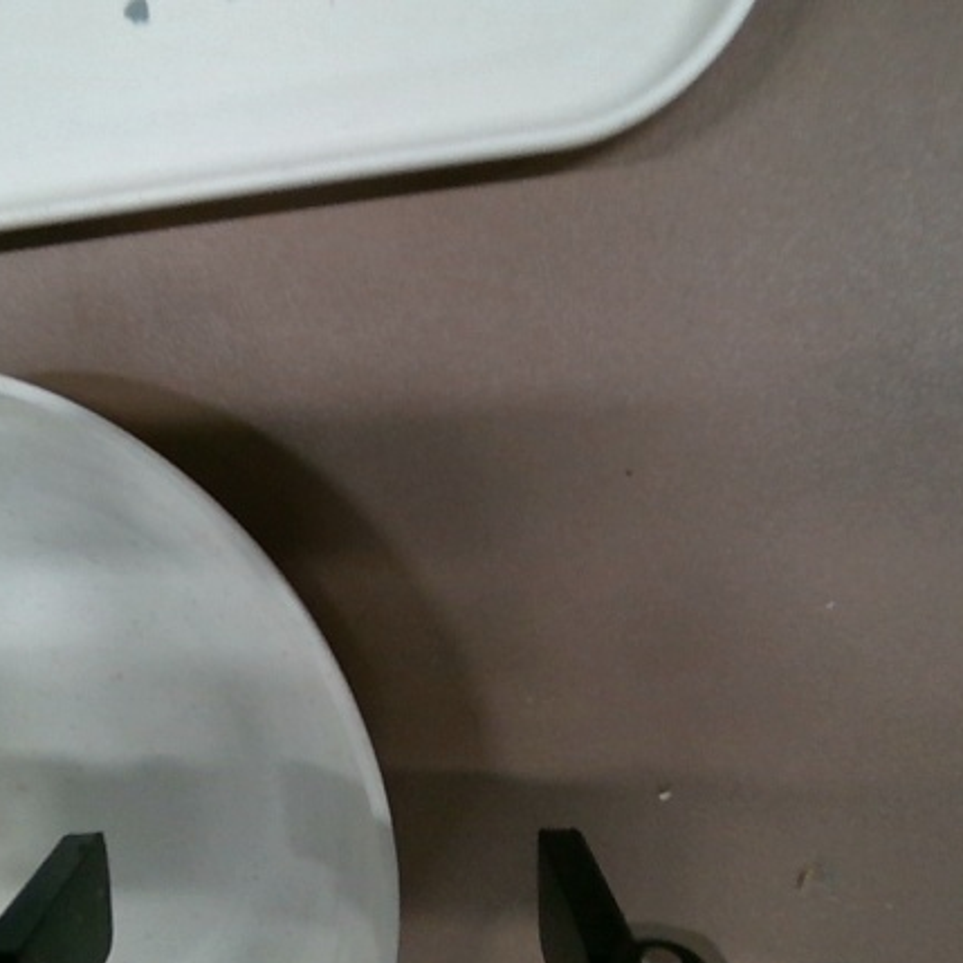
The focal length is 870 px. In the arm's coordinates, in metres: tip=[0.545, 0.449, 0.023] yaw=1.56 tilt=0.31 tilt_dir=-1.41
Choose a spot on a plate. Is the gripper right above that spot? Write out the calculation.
Plate: pixel (28, 604)
Spot straight below the gripper: (347, 823)
Gap right in the picture ≈ -0.077 m
Gap up in the picture ≈ 0.040 m
Picture right, in the arm's axes = (cos(yaw), sin(yaw)) = (cos(1.56), sin(1.56)) = (0.011, 1.000)
Picture up, in the arm's axes = (-sin(yaw), cos(yaw)) = (-1.000, 0.011)
Move = gap right × picture right + gap up × picture up = -0.077 × (0.011, 1.000) + 0.040 × (-1.000, 0.011) = (-0.041, -0.077) m
New position = tip + move = (0.545, 0.449) + (-0.041, -0.077) = (0.504, 0.372) m
Distance to move = √((-0.041)² + (-0.077)²) = 0.087 m
Lined up (within 0.02 m)? 0.087 ≥ 0.02, so no
